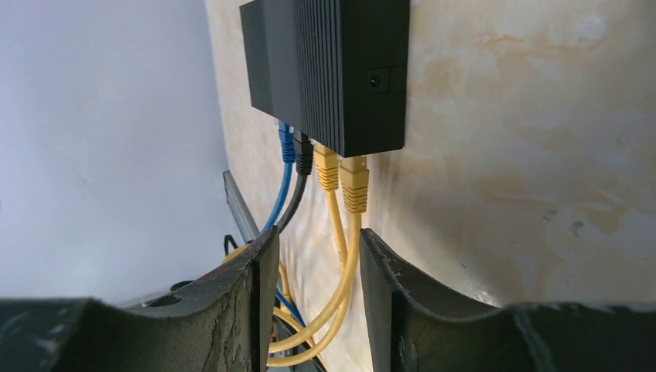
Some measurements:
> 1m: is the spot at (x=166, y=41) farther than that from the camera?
No.
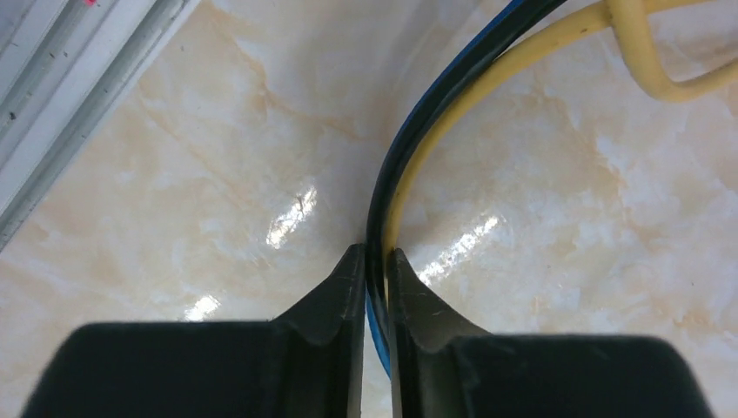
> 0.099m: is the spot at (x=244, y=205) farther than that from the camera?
Yes.
